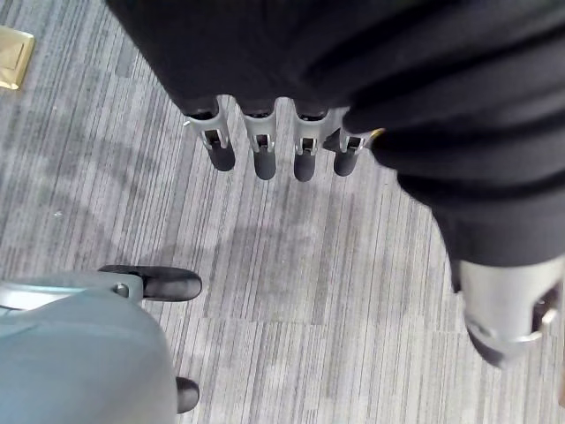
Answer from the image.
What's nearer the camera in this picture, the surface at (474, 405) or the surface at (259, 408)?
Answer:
That's the surface at (259, 408).
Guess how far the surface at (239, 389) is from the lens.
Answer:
Roughly 576 millimeters.
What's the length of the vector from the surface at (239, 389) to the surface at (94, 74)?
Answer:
roughly 690 millimeters
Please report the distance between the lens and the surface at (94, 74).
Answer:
The surface at (94, 74) sits about 532 millimeters away.
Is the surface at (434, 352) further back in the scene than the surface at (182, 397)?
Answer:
yes
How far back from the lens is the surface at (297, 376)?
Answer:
Close to 606 millimeters.
